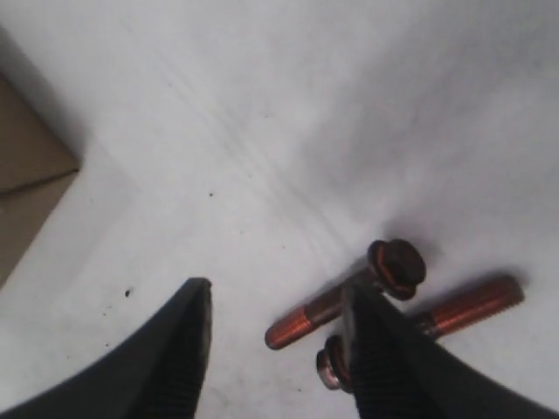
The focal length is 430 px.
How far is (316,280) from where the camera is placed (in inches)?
6.36

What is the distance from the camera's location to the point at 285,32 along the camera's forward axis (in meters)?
0.14

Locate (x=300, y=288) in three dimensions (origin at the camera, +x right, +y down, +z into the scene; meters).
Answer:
(0.008, 0.038, 0.166)

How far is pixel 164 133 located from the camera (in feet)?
0.55

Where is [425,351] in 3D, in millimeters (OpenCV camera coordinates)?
(27, 30, 82)

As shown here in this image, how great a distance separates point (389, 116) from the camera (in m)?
0.13

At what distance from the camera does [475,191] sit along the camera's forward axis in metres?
0.13

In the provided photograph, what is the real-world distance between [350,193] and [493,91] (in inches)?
2.04

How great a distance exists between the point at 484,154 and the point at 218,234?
101mm

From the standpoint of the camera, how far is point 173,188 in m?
0.17

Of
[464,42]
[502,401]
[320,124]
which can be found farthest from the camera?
[320,124]

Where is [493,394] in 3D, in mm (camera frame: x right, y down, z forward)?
(33, 32, 67)

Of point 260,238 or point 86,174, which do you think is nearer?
point 260,238

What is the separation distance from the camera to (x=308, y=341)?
0.17m

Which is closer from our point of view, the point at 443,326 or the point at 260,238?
the point at 443,326

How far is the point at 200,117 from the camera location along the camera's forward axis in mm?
159

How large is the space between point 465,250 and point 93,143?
0.15 meters

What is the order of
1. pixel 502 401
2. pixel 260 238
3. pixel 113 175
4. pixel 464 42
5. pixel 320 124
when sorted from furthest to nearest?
1. pixel 113 175
2. pixel 260 238
3. pixel 320 124
4. pixel 464 42
5. pixel 502 401

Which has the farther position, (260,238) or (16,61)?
(16,61)

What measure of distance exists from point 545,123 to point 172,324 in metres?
0.11

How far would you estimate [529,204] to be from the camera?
0.12 metres

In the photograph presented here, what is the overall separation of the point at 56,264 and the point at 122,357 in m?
0.17

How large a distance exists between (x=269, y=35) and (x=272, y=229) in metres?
0.07
